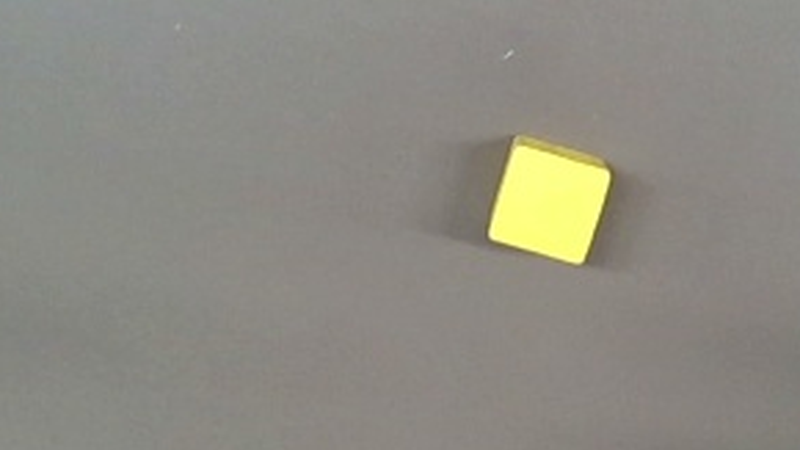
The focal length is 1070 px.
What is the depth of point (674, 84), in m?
0.560
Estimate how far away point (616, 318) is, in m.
0.588
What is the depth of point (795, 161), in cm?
56.8
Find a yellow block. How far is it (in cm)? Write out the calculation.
Location: (555, 186)
Endpoints: (535, 253), (564, 150)
Size in pixels = √((564 − 535)² + (253 − 150)²) = 107 px
True size ≈ 5.3 cm
Depth = focal length × true size ÷ size in pixels = 1070 × 5.3 ÷ 107 = 53.0 cm
